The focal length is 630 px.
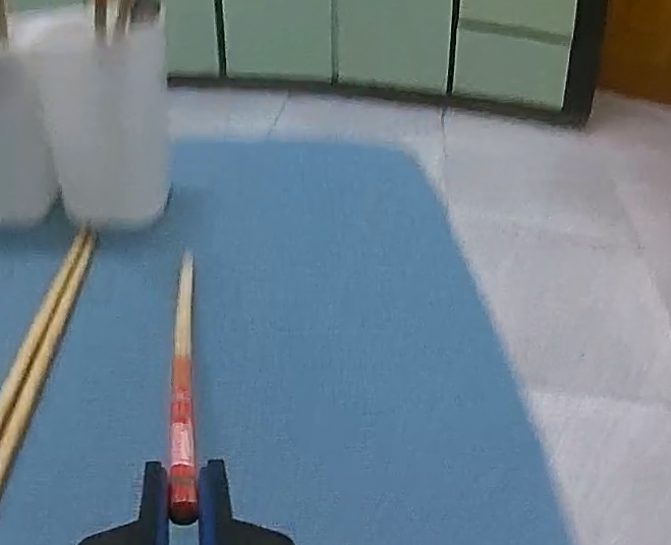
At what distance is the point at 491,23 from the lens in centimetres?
174.9

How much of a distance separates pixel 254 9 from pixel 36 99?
167.0 cm

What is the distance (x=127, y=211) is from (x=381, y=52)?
1653 mm

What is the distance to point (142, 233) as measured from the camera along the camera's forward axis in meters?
0.356

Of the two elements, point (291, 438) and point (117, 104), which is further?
point (117, 104)

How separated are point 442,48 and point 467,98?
0.180 meters

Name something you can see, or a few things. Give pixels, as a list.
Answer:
- red chopstick [181,400]

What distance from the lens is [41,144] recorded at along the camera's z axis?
337mm

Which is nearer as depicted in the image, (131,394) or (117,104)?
(131,394)

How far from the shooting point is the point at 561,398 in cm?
96.7

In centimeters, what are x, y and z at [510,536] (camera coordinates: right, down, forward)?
(7.0, 9.5, 21.3)

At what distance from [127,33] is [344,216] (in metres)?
0.168

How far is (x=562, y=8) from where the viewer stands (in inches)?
65.96

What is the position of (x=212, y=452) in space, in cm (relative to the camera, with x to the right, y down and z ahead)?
(-4.7, 7.0, 23.4)

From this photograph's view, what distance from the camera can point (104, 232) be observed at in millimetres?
357

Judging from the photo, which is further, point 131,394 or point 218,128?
point 218,128

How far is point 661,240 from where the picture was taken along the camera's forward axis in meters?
1.405

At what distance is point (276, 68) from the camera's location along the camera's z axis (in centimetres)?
193.4
